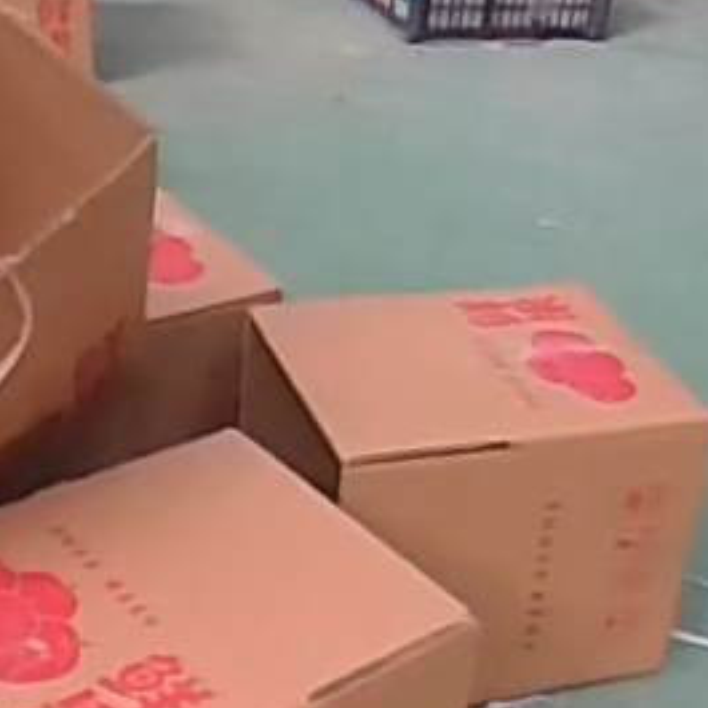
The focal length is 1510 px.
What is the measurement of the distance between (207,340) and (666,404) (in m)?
0.44

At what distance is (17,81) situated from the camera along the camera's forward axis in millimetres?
1101

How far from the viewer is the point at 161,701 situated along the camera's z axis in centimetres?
96.9

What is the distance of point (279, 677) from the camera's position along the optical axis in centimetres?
100.0

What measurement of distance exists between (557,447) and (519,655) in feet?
0.74

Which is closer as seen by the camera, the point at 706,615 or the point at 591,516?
the point at 591,516

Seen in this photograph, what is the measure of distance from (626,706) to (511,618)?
0.16m

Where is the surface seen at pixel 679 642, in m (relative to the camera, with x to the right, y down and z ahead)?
(0.330, 0.292, 1.491)

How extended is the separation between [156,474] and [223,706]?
10.60 inches

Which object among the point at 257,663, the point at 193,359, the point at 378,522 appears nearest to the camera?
the point at 257,663

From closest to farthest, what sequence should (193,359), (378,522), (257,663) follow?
(257,663), (378,522), (193,359)

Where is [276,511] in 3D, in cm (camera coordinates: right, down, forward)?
(-5.9, 12.0, 114.8)

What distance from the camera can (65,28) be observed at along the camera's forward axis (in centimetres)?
274.2

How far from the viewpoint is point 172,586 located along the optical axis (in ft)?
3.50

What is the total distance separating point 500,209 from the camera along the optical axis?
8.682ft

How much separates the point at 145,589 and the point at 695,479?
0.52 meters

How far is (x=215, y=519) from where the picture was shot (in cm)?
113.7

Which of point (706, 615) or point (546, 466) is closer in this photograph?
point (546, 466)

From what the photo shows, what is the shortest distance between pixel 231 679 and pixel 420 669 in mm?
137

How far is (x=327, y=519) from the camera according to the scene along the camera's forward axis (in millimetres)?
1146

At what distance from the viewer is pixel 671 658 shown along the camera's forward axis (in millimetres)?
1478

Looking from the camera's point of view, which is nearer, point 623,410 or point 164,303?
point 623,410

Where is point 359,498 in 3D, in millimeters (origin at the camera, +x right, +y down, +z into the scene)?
(4, 120, 1254)
